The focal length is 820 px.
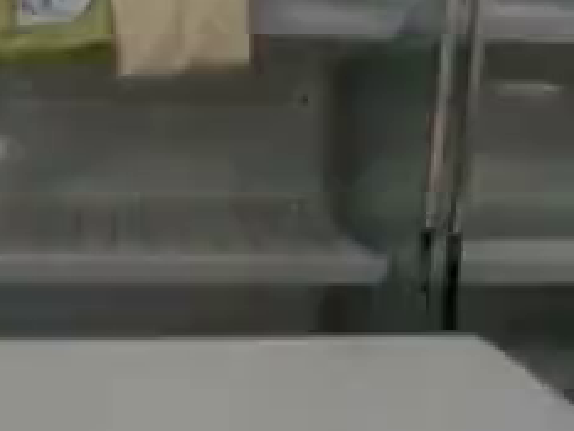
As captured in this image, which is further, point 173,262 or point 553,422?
point 173,262

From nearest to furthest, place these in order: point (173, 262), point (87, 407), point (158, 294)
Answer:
point (87, 407), point (173, 262), point (158, 294)

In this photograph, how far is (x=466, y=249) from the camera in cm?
140.0

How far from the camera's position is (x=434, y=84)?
1162 millimetres

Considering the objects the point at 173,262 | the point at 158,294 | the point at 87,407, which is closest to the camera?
the point at 87,407

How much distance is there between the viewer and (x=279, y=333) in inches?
63.92

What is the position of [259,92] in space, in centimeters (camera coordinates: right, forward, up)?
(-5.7, 158.1, 22.9)

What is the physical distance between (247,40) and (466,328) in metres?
0.83

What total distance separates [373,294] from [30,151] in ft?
2.26

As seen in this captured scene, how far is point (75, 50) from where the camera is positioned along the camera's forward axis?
1.13 metres

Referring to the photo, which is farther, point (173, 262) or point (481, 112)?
point (481, 112)

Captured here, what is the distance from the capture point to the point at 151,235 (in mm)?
1330

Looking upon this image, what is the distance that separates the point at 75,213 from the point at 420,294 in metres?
0.64

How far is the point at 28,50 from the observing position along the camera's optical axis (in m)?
1.12

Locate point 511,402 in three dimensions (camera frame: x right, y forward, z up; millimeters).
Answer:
(161, 598, -136)

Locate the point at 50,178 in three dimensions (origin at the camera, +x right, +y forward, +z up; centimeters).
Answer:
(-45.4, 153.7, 7.0)

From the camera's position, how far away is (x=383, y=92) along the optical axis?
4.960 feet

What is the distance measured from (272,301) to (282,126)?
338 mm

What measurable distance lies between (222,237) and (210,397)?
784 mm

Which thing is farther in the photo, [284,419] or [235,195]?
[235,195]

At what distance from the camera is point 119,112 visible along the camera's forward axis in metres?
1.54

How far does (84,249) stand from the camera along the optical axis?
1220 mm

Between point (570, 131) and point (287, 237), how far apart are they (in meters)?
0.68
